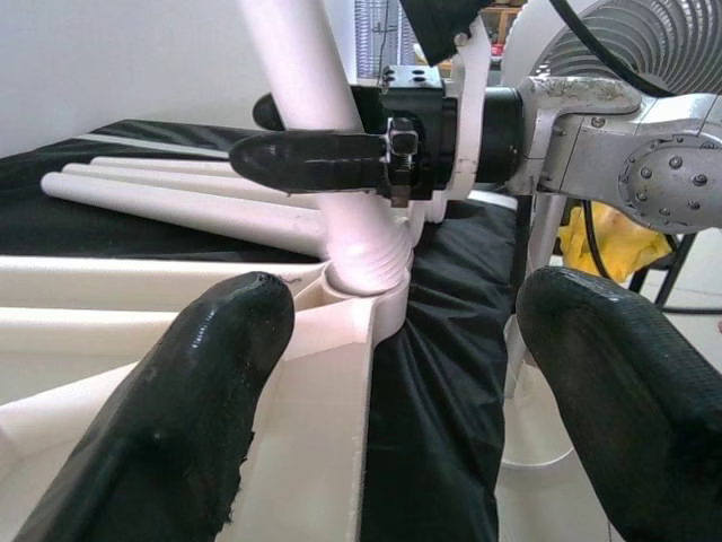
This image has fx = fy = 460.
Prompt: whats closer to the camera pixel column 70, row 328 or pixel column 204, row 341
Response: pixel column 204, row 341

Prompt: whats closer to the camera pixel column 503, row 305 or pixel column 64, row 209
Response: pixel column 503, row 305

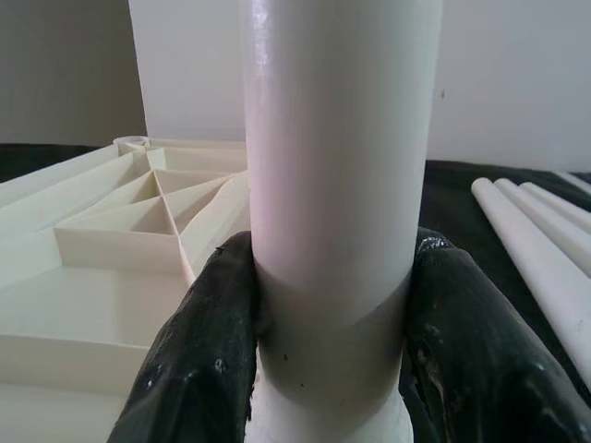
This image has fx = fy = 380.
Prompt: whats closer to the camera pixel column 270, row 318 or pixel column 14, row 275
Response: pixel column 270, row 318

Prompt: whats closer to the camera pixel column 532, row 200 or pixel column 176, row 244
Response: pixel column 176, row 244

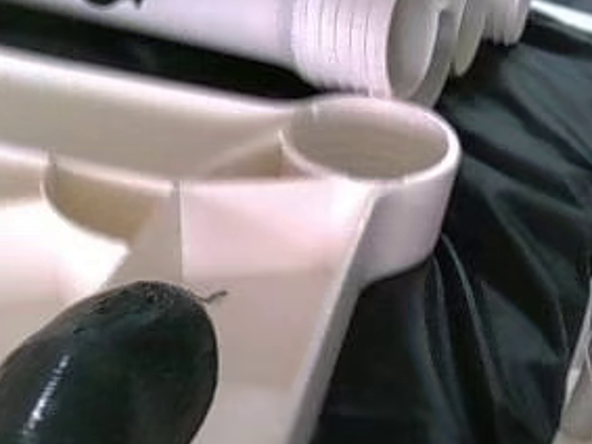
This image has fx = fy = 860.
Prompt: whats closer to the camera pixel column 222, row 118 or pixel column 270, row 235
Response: pixel column 270, row 235

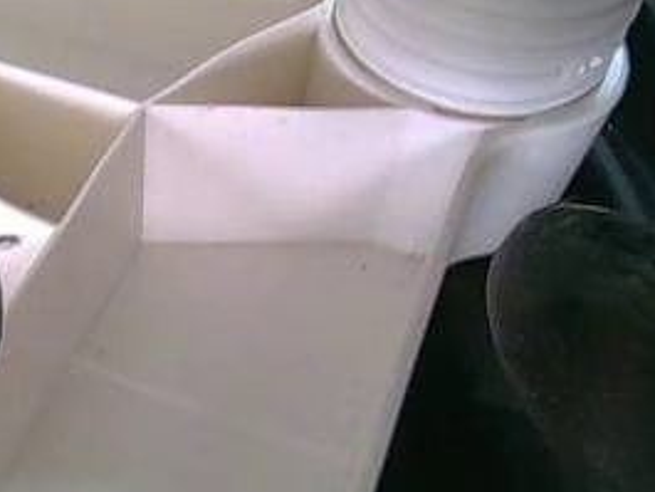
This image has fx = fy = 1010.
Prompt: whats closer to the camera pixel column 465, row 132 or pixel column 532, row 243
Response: pixel column 532, row 243

